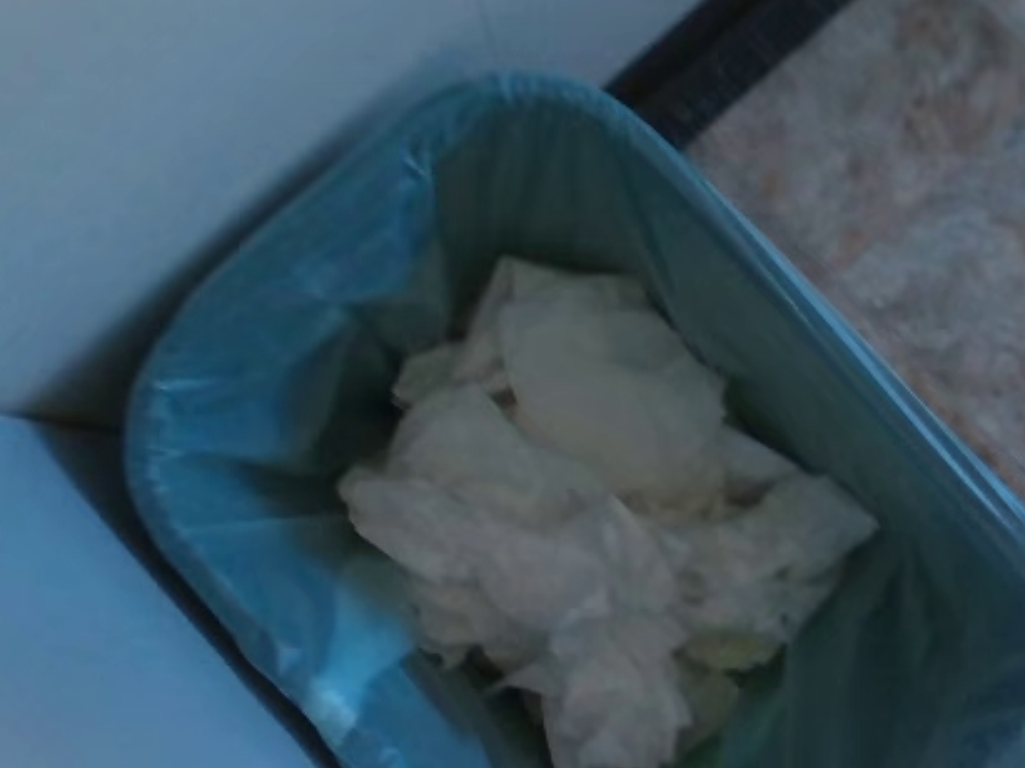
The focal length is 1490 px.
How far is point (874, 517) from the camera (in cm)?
78.2
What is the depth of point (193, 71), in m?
0.506
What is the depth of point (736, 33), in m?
1.006
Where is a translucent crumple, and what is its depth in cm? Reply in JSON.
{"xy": [589, 532], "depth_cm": 78.9}
